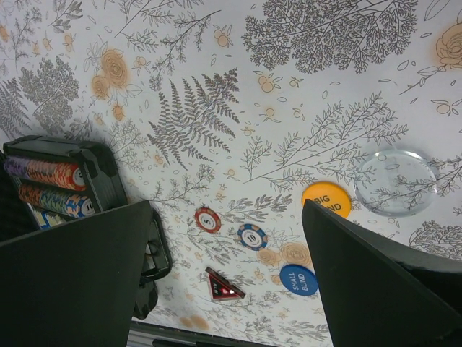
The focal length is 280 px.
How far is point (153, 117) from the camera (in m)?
0.346
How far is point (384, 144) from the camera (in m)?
0.239
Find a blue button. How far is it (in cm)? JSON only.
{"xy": [298, 280], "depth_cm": 35.3}
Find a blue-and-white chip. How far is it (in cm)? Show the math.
Location: (251, 236)
Edges: (238, 229), (266, 244)
Size in the image = sqrt((266 - 238)**2 + (244 - 229)**2) = 32 px
Real size ~ 4.0 cm
Distance = focal length * real size / size in the image = 280 * 4.0 / 32 = 35.0 cm
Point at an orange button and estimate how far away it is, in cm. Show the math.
Location: (326, 199)
Edges: (304, 191), (351, 203)
Size in the image = sqrt((351 - 304)**2 + (203 - 191)**2) = 49 px
Real size ~ 4.6 cm
Distance = focal length * real size / size in the image = 280 * 4.6 / 49 = 26.3 cm
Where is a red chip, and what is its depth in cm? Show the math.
Location: (208, 219)
Edges: (197, 210), (218, 230)
Size in the image = sqrt((218 - 197)**2 + (230 - 210)**2) = 29 px
Real size ~ 4.0 cm
Distance = focal length * real size / size in the image = 280 * 4.0 / 29 = 38.6 cm
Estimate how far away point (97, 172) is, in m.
0.386
